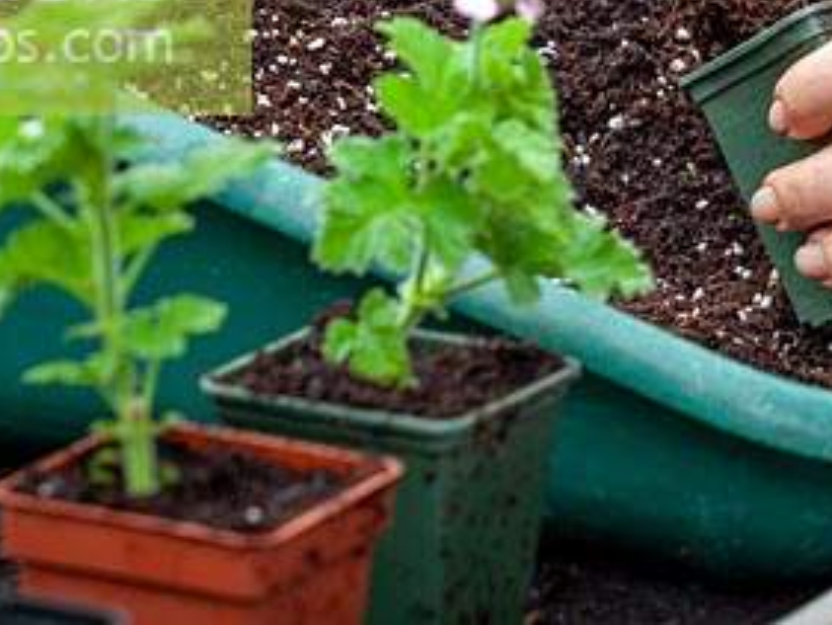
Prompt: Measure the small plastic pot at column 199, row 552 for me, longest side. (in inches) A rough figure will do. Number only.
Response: 3

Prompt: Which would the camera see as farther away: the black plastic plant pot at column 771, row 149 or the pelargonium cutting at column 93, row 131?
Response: black plastic plant pot

